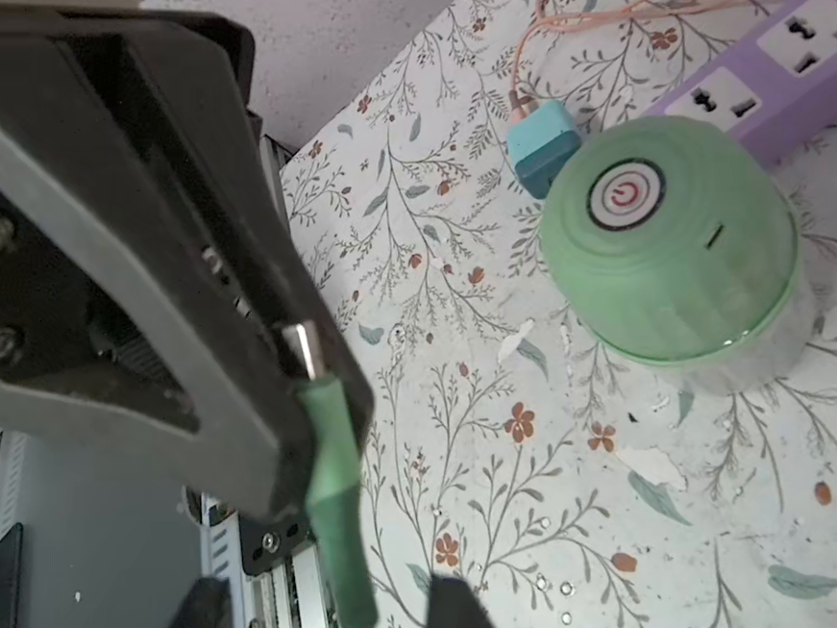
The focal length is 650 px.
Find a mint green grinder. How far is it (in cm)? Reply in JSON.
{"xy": [666, 215], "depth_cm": 23.1}
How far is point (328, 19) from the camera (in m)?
0.64
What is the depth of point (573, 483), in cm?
32.8
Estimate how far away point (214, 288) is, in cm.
8.6
